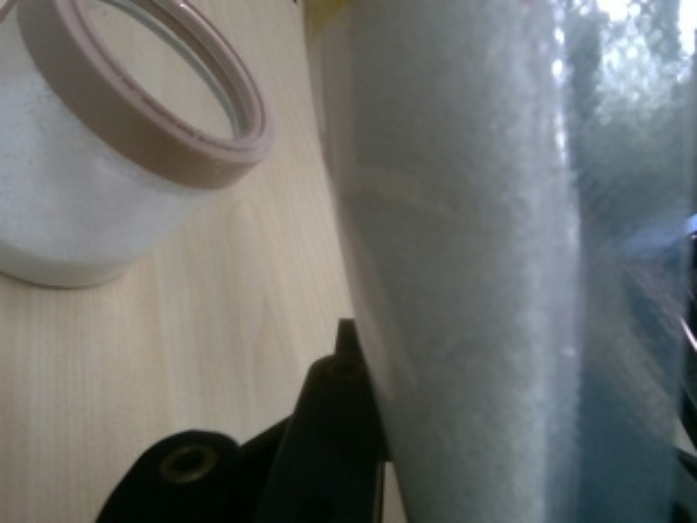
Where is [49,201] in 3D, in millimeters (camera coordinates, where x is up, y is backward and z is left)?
(18, -150, 91)

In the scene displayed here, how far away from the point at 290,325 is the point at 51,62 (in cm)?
18.6

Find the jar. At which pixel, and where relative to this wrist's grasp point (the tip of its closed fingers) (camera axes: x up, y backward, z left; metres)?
[83, 153], offset (0.037, -0.026, 0.090)

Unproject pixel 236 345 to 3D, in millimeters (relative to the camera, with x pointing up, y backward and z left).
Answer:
(-42, -242, 56)

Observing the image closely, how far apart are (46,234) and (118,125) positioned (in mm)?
55

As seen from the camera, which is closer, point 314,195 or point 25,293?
point 25,293

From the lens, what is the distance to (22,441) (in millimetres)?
154

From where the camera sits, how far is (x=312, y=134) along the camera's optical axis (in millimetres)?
433

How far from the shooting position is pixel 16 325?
0.17m

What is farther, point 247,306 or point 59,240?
point 247,306

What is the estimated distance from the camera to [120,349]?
7.60 inches

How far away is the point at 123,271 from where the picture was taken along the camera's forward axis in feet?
0.66

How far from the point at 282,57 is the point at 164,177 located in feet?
1.17

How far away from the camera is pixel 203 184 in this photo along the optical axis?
0.501 feet

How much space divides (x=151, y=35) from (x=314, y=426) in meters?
0.16

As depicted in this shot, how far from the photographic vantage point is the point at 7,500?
144 millimetres

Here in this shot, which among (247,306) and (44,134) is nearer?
(44,134)

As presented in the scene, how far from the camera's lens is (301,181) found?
14.72 inches
